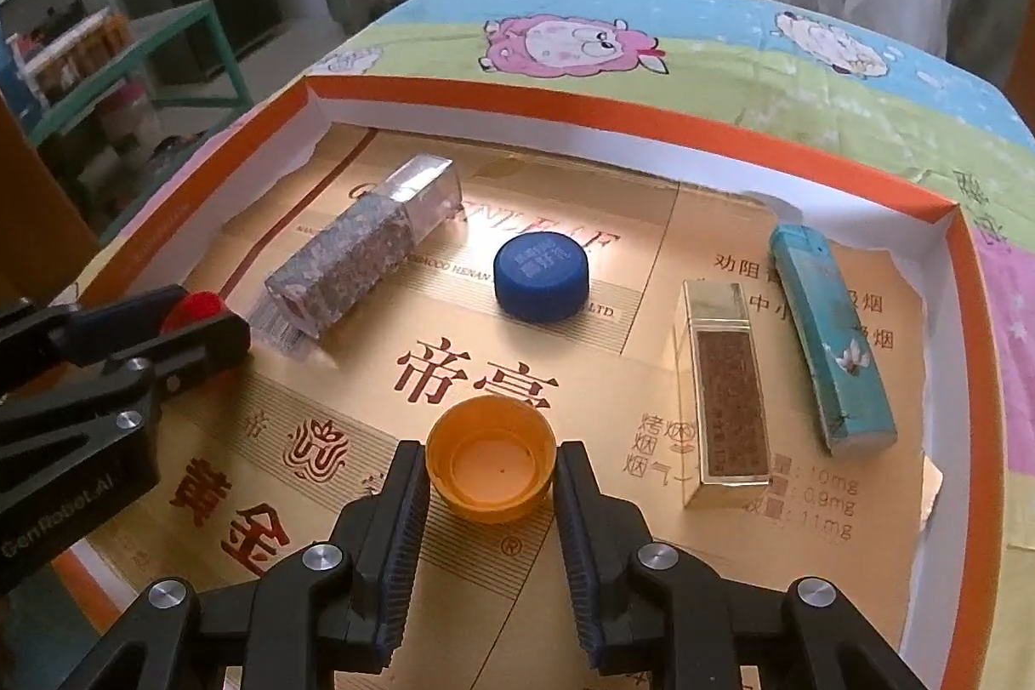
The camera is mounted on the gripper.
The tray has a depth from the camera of 192 mm.
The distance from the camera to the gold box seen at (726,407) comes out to 116 mm.
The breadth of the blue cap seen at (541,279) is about 29 mm.
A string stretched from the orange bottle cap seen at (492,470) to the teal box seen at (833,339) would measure 104 mm.
